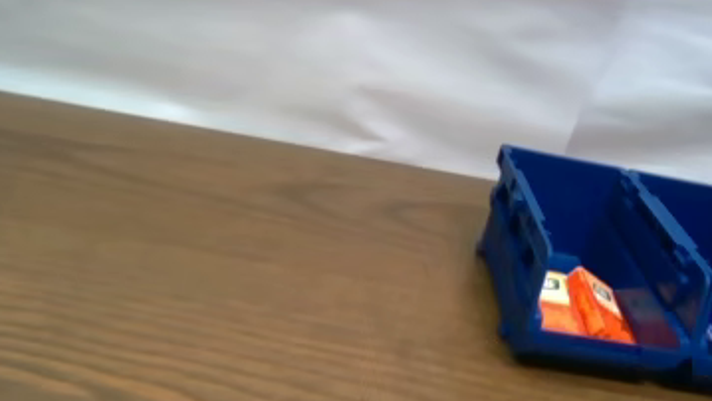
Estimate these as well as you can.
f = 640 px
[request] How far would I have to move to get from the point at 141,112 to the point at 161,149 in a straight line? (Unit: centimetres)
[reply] ~7.2 cm.
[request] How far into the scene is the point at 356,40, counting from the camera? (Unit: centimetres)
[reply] ~57.4 cm.
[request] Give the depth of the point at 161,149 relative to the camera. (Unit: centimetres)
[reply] ~56.6 cm.
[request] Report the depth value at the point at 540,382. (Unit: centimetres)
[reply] ~38.3 cm.
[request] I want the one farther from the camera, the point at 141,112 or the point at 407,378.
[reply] The point at 141,112.
